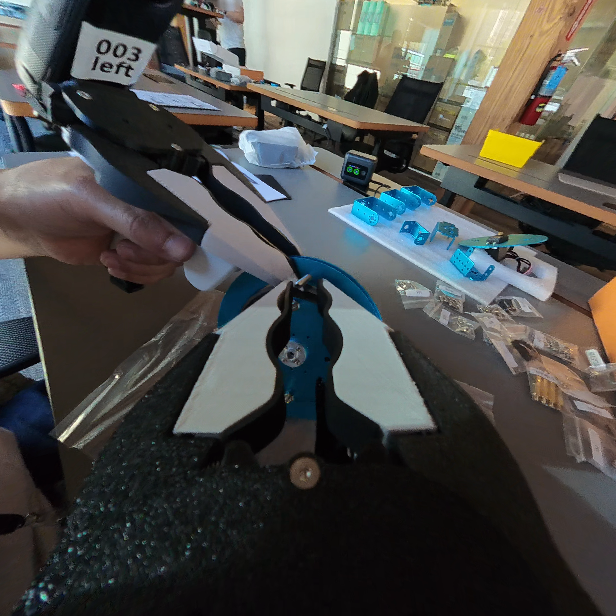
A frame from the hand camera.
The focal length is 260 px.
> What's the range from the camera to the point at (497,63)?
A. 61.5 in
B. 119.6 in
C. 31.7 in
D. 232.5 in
B. 119.6 in
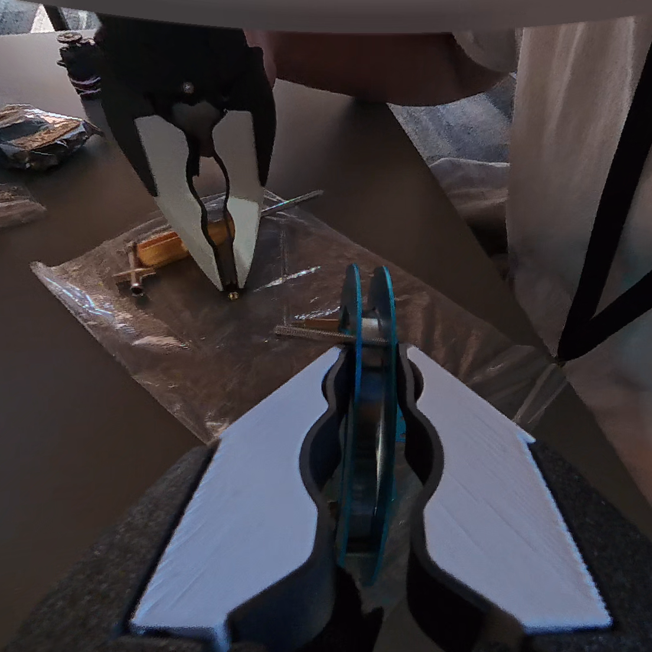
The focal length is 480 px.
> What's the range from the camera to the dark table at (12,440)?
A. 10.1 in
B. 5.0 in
A. 10.1 in
